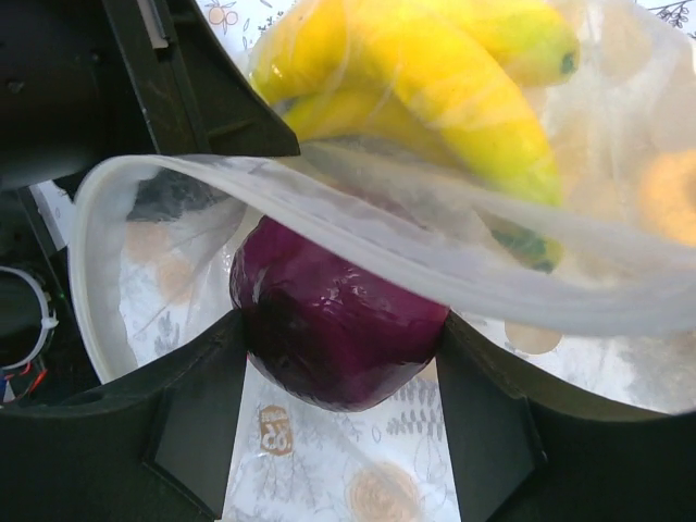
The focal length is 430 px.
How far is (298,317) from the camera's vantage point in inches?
4.69

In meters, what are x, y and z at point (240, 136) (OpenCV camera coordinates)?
(-0.045, -0.054, 0.179)

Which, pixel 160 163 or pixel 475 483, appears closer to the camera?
pixel 475 483

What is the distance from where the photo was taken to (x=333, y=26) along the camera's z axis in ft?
0.569

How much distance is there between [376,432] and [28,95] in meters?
0.208

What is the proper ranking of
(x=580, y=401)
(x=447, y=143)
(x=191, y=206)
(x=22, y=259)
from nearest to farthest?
(x=580, y=401)
(x=191, y=206)
(x=447, y=143)
(x=22, y=259)

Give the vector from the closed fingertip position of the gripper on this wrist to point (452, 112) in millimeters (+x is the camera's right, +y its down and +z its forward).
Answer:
(43, -80, 19)

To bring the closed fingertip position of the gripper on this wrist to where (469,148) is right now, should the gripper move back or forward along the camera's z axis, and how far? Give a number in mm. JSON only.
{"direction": "forward", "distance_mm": 25}

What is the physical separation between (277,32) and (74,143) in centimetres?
11.3

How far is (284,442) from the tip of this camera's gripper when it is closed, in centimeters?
13.2

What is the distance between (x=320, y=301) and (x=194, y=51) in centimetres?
11.0

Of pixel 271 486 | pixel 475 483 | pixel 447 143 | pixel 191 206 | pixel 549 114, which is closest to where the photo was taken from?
pixel 475 483

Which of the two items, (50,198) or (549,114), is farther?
(50,198)

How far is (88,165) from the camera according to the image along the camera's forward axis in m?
0.132

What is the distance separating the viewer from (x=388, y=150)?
8.74 inches

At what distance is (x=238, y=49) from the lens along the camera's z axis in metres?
0.258

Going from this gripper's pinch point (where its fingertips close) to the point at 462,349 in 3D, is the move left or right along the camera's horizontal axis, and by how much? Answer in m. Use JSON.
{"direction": "right", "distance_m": 0.031}

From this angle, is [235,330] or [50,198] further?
[50,198]

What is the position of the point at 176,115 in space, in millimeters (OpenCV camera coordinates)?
(-52, -45, 128)

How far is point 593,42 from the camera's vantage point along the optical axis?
0.684 ft

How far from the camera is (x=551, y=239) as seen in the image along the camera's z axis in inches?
8.06

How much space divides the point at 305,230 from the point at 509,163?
3.93 inches

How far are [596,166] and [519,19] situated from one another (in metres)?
0.082

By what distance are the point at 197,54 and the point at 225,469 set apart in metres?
0.143

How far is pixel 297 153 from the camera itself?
0.705 ft

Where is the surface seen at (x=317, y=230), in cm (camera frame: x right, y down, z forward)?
(-0.9, -1.0, 11.8)

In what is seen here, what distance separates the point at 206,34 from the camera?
15.5cm
